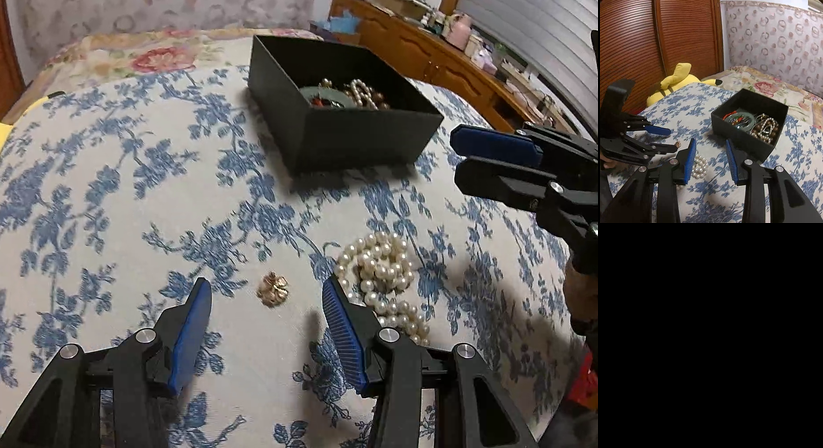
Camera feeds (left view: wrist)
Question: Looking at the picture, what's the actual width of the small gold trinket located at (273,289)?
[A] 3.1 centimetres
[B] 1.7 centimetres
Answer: [B]

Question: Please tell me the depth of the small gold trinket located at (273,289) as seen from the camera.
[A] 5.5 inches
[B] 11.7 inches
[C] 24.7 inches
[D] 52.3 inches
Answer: [A]

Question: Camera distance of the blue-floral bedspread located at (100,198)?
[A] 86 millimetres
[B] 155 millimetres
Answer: [B]

